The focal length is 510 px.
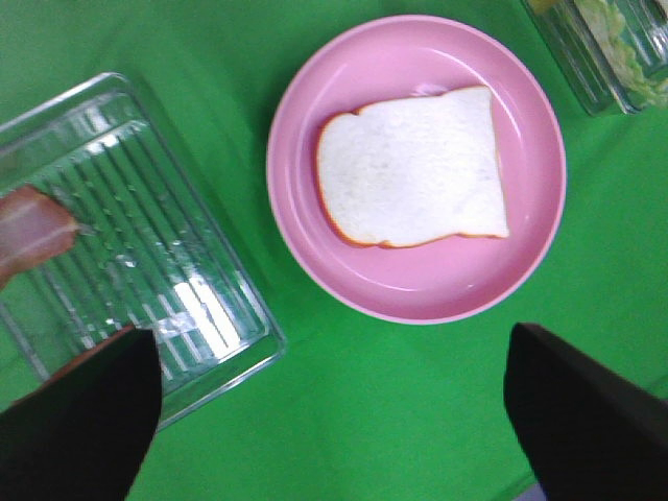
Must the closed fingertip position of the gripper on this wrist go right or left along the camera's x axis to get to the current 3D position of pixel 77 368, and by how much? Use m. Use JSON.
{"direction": "left", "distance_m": 0.047}

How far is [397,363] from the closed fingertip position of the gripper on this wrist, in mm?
272

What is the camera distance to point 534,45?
1.288 feet

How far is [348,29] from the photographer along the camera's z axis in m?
0.34

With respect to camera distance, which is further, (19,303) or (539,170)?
(539,170)

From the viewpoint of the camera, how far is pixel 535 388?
4.17 inches

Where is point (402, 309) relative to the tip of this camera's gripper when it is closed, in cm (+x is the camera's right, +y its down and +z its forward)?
(4.9, 2.5, 23.6)

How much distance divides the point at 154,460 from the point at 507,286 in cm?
27.1

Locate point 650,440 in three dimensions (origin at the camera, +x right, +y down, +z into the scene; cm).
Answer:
(4.4, 3.0, 7.2)

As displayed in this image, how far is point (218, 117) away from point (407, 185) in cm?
13.9

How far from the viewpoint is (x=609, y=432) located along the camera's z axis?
8.2 cm

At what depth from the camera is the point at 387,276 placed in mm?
369

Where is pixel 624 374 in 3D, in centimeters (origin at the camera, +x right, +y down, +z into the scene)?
(22.9, 11.5, 40.8)

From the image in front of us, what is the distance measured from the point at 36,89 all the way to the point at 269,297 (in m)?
0.21

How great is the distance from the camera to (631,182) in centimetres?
40.7

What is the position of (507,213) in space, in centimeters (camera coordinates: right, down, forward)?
(12.8, -1.0, 37.7)

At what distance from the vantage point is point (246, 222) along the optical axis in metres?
0.36

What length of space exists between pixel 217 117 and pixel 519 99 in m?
0.21

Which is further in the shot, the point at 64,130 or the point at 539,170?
the point at 539,170

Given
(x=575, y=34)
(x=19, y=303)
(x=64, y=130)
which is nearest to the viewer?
(x=64, y=130)

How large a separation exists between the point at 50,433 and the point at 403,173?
0.30 meters

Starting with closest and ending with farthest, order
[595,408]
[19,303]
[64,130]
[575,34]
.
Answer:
[595,408], [64,130], [19,303], [575,34]

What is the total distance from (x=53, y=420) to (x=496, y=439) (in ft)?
1.24

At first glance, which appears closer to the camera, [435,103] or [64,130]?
[64,130]

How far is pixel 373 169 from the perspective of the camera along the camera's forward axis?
35.0cm

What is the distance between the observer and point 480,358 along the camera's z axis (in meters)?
0.39

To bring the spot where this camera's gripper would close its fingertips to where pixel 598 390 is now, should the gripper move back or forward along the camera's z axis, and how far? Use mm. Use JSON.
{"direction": "back", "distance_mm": 34}
